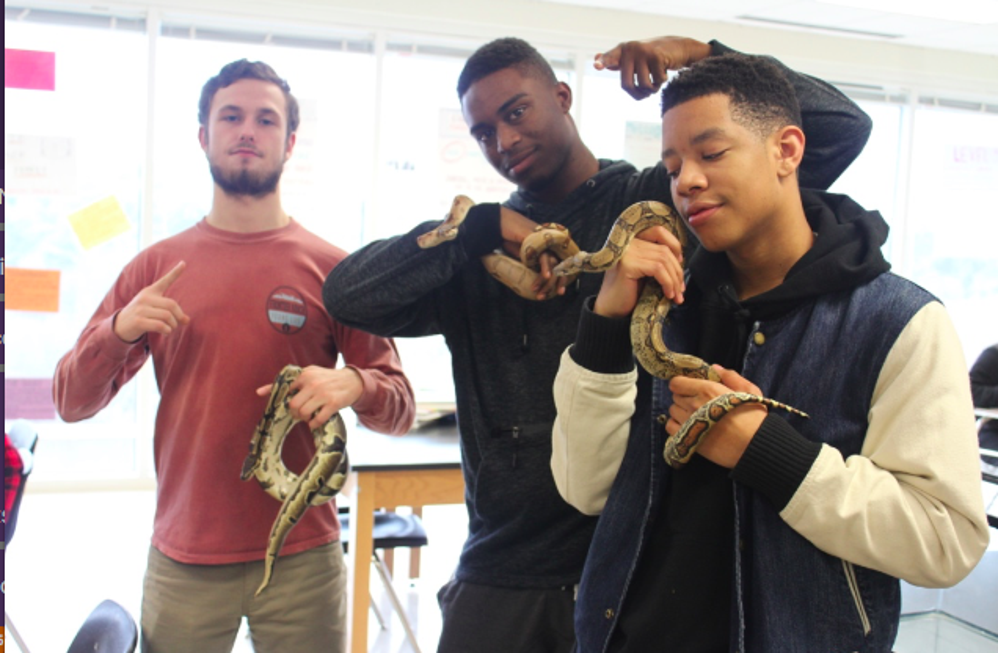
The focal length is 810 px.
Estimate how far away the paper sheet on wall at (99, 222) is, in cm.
411.7
